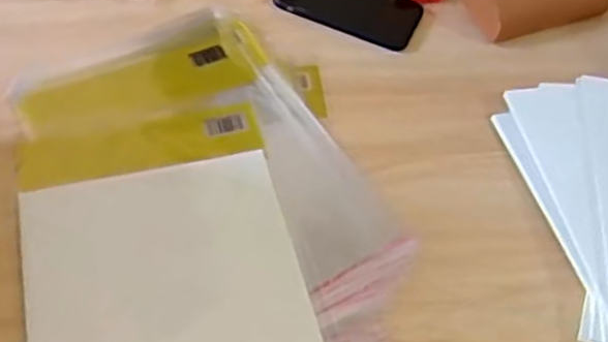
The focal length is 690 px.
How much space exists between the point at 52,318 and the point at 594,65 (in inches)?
21.71

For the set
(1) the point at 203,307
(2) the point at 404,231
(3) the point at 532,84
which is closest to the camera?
(1) the point at 203,307

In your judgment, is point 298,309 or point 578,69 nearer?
point 298,309

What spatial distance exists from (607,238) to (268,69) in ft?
1.081

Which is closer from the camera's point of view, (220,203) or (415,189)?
(220,203)

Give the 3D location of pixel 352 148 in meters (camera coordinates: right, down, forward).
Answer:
(0.044, -0.021, 0.632)

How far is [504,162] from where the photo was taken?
0.628 metres

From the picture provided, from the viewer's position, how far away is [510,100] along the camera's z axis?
0.666 meters

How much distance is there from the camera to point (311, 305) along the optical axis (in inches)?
20.85

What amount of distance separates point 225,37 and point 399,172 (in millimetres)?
216

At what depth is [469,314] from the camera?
55.1cm

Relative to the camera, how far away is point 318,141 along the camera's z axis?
0.628 meters

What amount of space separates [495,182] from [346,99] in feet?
0.505

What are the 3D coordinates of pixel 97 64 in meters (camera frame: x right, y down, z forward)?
(-0.199, -0.103, 0.654)

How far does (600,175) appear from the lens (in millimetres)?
615

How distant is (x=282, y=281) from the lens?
530mm

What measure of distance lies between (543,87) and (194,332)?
40.5 centimetres

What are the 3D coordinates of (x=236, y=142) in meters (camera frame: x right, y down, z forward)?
(-0.061, -0.026, 0.618)

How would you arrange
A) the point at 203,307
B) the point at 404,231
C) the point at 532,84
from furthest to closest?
1. the point at 532,84
2. the point at 404,231
3. the point at 203,307

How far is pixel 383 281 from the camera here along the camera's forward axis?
0.550 meters

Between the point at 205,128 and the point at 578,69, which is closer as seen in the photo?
the point at 205,128

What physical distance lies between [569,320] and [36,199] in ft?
1.407

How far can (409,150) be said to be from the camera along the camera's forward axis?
63.3 cm
